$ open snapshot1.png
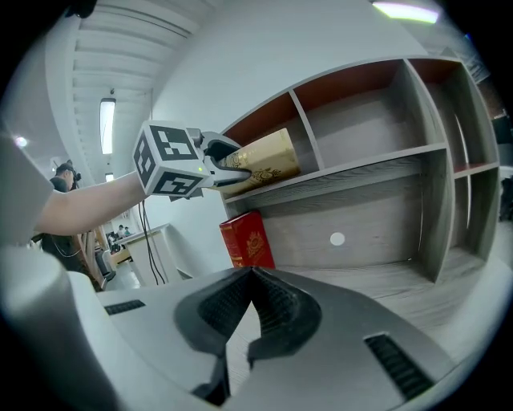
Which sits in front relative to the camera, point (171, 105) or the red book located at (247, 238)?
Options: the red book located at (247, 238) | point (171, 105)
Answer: the red book located at (247, 238)
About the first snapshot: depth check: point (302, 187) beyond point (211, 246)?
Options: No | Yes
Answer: No
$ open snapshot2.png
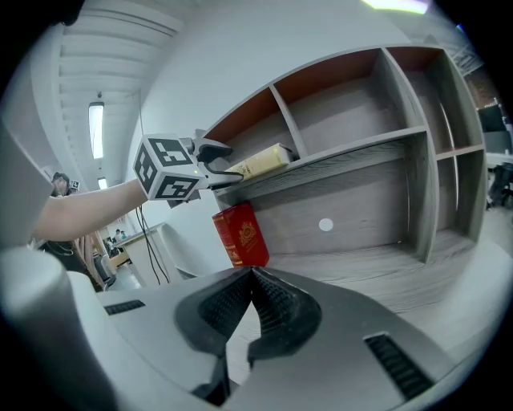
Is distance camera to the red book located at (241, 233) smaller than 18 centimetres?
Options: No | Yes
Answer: No
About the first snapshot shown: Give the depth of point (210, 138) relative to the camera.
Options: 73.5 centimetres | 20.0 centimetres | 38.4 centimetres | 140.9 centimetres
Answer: 20.0 centimetres
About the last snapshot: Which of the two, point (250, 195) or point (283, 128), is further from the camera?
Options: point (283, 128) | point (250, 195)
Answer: point (250, 195)
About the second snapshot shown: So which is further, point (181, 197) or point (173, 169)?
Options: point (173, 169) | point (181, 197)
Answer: point (181, 197)
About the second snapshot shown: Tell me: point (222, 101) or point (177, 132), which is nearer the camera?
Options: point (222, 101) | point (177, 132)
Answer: point (222, 101)
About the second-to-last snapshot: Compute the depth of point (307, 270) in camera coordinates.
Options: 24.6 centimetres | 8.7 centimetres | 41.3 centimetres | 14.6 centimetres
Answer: 41.3 centimetres
